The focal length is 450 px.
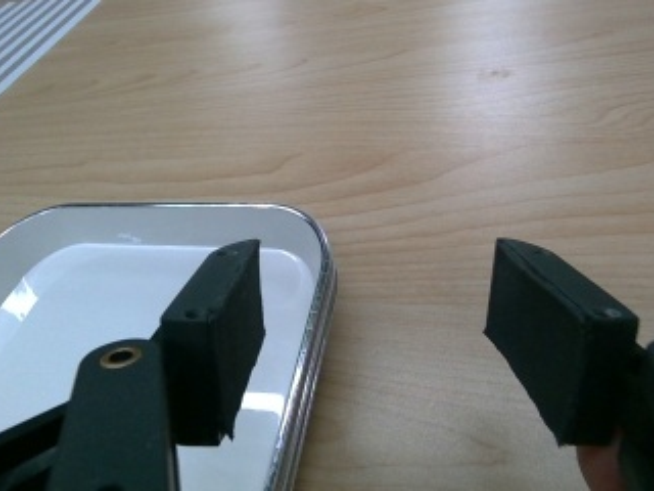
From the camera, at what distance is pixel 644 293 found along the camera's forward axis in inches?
5.70

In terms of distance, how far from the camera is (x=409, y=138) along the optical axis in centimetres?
22.0

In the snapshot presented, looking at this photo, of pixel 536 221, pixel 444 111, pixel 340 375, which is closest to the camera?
pixel 340 375

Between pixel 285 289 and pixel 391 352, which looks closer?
pixel 391 352

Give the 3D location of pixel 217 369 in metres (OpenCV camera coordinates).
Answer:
(-0.017, 0.020, 0.072)

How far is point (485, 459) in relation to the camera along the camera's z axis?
126mm

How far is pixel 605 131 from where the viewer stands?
0.637 feet

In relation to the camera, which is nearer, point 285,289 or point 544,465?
point 544,465

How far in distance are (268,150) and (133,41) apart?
0.221 meters

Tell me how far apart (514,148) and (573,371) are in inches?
6.04

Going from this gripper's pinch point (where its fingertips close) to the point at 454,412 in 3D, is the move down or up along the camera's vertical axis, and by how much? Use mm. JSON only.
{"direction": "down", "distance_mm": 45}

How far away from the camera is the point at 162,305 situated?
18.0cm

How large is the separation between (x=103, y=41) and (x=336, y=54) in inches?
8.99

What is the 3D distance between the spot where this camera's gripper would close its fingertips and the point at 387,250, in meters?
0.069

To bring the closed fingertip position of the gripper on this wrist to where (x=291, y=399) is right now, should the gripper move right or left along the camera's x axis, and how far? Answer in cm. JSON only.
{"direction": "left", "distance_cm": 2.2}

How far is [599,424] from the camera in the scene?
7.0cm

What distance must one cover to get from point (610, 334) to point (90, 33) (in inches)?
18.56

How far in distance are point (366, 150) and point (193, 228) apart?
0.303 feet

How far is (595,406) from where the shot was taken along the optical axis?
0.069 meters

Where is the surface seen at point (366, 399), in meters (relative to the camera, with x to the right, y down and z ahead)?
(0.013, 0.050, 0.144)

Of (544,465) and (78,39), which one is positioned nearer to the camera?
(544,465)

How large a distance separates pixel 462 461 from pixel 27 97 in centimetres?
39.1

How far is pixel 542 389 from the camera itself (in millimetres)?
78

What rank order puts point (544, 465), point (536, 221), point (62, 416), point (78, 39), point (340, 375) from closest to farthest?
point (62, 416)
point (544, 465)
point (340, 375)
point (536, 221)
point (78, 39)

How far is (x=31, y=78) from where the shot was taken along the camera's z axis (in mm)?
369

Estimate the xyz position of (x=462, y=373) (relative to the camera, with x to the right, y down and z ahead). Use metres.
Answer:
(0.044, 0.041, 0.143)

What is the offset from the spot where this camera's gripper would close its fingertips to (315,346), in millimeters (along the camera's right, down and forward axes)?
(-16, 25, 24)
